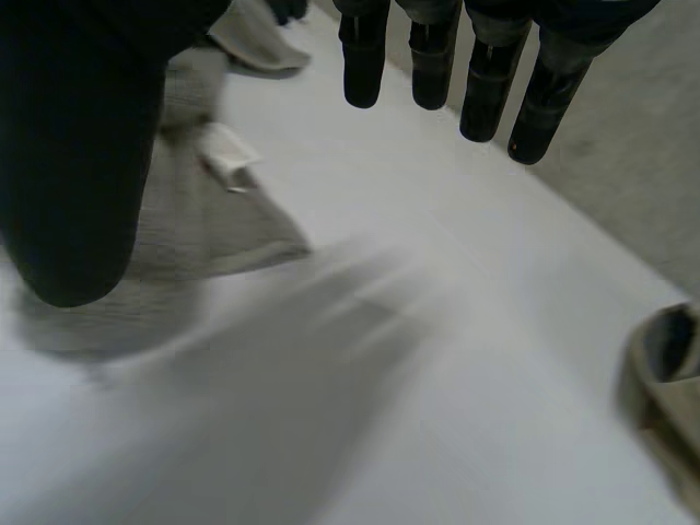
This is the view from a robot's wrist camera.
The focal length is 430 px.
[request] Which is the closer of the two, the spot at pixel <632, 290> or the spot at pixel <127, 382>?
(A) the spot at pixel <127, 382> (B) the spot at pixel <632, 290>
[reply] A
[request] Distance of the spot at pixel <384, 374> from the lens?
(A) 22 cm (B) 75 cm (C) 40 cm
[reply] A
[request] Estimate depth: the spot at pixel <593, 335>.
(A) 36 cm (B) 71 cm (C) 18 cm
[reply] A
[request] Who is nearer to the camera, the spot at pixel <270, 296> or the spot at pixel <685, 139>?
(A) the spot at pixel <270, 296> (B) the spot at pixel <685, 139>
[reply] A
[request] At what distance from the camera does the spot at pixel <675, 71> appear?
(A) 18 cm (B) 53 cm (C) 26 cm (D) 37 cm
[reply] B
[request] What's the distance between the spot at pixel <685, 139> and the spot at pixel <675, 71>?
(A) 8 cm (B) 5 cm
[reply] A
